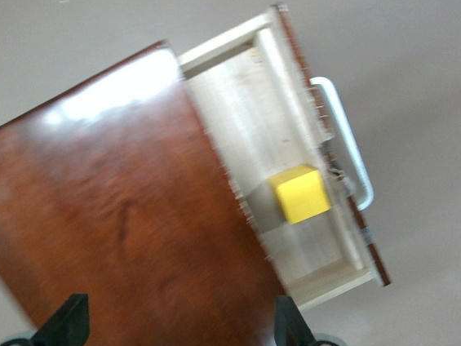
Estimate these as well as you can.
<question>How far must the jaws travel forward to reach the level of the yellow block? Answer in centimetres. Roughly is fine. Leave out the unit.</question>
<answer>19</answer>
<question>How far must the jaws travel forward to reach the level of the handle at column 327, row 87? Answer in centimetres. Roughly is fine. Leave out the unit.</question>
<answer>21</answer>
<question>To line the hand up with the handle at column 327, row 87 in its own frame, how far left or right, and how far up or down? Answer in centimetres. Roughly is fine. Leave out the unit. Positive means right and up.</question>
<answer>15, 15</answer>
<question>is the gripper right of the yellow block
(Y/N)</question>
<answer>N.</answer>
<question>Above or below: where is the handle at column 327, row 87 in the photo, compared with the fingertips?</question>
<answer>Above.</answer>
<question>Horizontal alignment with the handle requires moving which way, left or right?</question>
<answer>right</answer>
